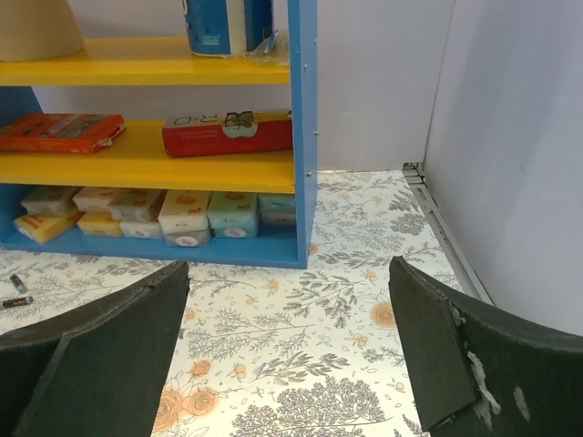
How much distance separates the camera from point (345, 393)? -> It's roughly 37.5 cm from the lens.
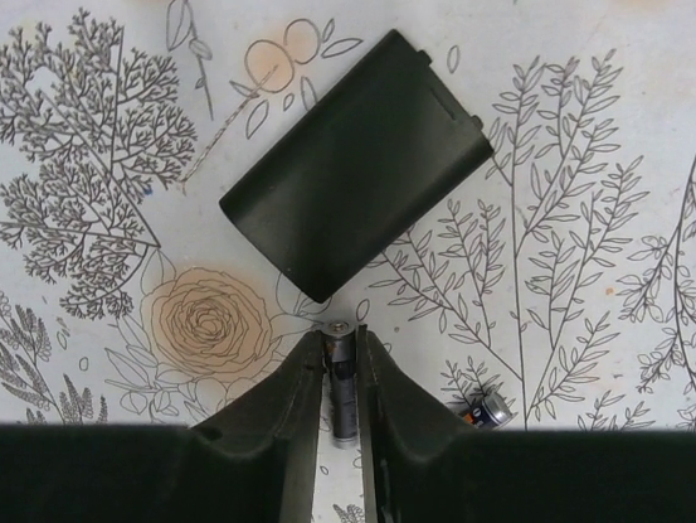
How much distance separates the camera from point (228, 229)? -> It's roughly 14.0 cm from the lens.
